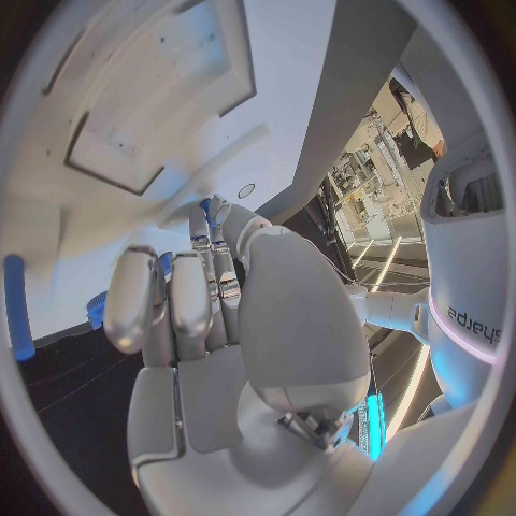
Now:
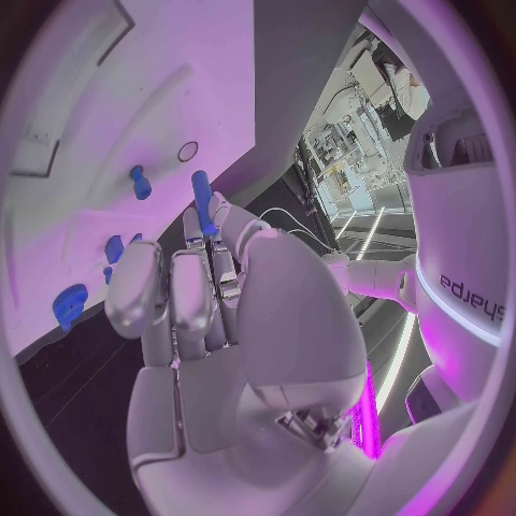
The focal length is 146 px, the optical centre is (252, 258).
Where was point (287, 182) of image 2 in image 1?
[309, 212]
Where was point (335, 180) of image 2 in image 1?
[353, 208]
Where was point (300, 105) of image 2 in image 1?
[332, 149]
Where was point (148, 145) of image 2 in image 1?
[219, 181]
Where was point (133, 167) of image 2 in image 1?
[202, 197]
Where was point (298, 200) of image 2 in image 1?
[319, 230]
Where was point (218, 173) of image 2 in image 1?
[259, 206]
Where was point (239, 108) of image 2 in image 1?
[288, 155]
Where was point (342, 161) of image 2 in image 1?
[360, 190]
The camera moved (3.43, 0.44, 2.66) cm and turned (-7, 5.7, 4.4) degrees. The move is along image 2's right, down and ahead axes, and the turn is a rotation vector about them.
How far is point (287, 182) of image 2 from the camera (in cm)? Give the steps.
In image 1: (309, 212)
Lens distortion: too large to triangulate
Estimated depth ≈ 65.3 cm
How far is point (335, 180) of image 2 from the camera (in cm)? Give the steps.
In image 1: (353, 208)
Lens distortion: too large to triangulate
Estimated depth ≈ 277.2 cm
